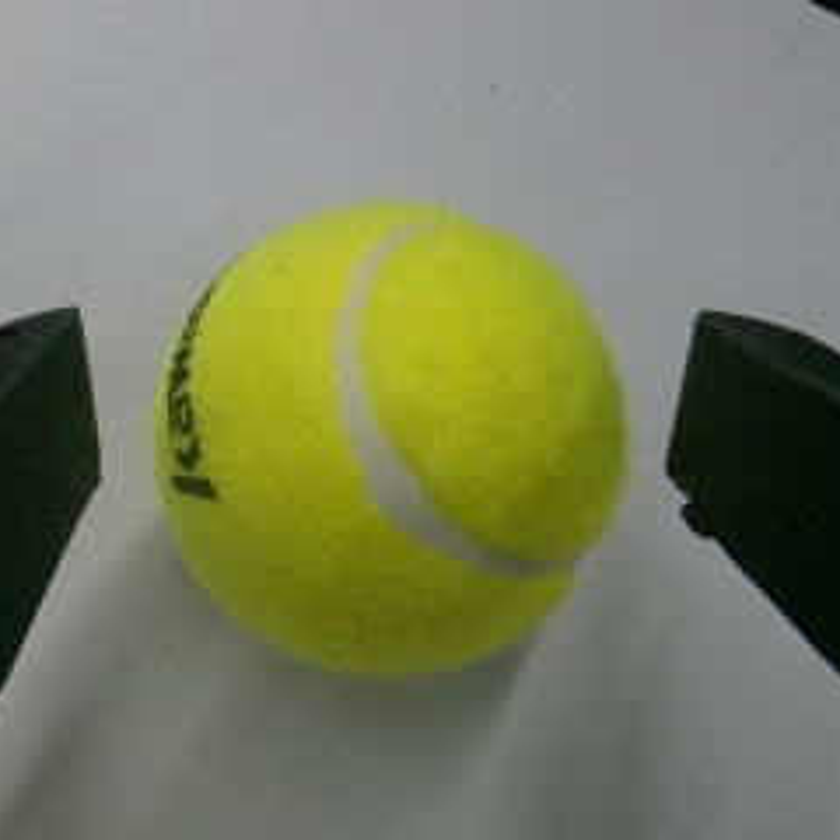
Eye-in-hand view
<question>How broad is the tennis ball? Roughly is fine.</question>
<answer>6 centimeters</answer>
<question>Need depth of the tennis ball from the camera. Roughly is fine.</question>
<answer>8 centimeters</answer>
